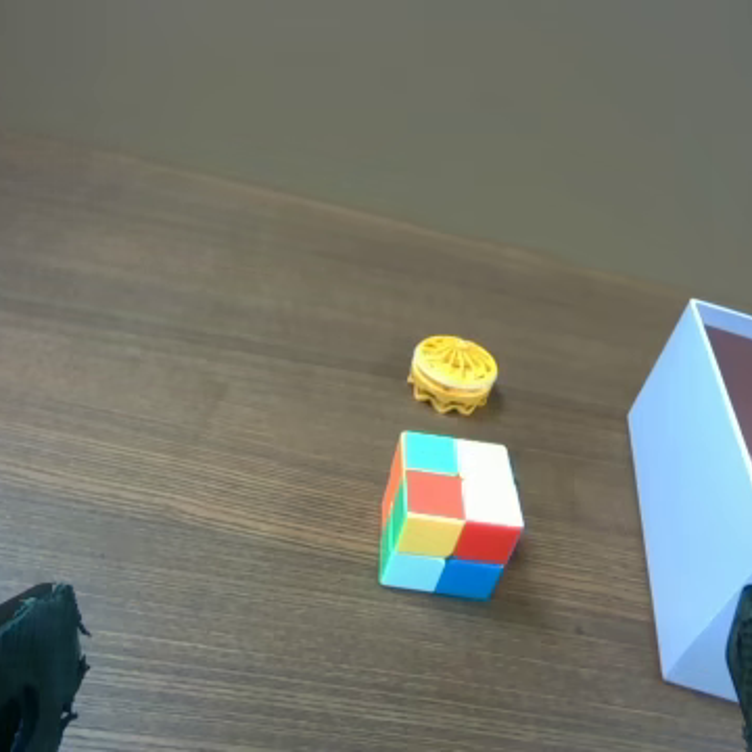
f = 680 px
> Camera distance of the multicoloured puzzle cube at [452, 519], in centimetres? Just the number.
27.0
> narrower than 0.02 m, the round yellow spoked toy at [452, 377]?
No.
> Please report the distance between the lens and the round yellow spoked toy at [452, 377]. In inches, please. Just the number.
15.5
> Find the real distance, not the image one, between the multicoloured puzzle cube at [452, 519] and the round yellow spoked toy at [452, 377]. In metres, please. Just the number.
0.137
